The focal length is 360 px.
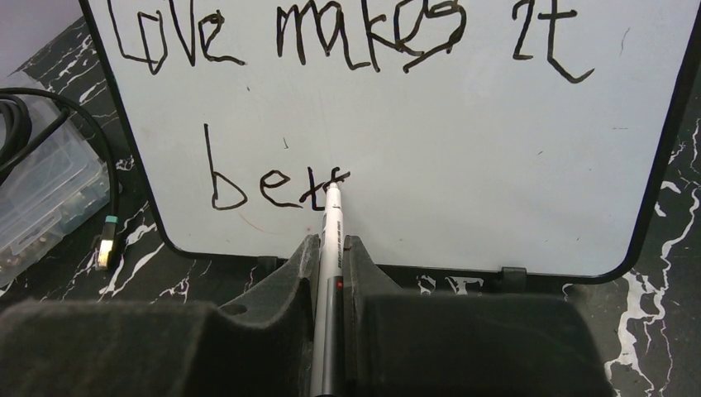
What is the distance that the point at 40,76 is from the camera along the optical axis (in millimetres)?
449

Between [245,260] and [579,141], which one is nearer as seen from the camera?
[579,141]

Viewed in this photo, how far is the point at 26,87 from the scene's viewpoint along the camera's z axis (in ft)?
1.190

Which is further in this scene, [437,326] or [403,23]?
[403,23]

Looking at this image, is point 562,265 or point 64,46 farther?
point 64,46

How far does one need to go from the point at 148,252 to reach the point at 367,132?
217 millimetres

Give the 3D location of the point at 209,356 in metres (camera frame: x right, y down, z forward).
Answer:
(-0.015, 0.017, 0.039)

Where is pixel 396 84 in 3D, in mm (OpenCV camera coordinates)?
(22, -58, 177)

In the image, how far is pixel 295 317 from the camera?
0.077 meters

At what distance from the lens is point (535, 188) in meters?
0.183

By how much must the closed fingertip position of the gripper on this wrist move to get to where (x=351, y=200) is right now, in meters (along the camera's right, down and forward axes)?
(0.008, -0.019, 0.060)

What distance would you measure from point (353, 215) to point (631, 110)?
14.5 cm

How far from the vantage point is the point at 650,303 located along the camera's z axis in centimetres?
21.3

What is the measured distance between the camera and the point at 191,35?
0.189 meters

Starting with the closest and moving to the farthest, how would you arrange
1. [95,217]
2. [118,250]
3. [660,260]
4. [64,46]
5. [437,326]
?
1. [437,326]
2. [660,260]
3. [118,250]
4. [95,217]
5. [64,46]

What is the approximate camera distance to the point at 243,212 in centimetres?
23.1

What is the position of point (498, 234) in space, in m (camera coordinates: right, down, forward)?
(0.082, 0.018, 0.198)

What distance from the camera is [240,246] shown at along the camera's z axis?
0.797ft

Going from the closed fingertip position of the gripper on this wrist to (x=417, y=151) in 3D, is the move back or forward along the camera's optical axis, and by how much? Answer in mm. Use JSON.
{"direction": "forward", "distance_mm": 40}

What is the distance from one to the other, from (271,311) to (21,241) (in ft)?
1.047

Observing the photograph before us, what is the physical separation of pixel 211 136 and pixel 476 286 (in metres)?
0.192

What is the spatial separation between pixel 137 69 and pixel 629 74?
250mm

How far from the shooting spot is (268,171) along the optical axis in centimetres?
21.4

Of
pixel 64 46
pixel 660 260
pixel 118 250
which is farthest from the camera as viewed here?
pixel 64 46

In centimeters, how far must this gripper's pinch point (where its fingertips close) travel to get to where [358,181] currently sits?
6.3

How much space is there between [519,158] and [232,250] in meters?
0.187

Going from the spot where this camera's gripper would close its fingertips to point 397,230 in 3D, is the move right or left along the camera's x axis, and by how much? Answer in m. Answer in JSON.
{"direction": "right", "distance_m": 0.035}
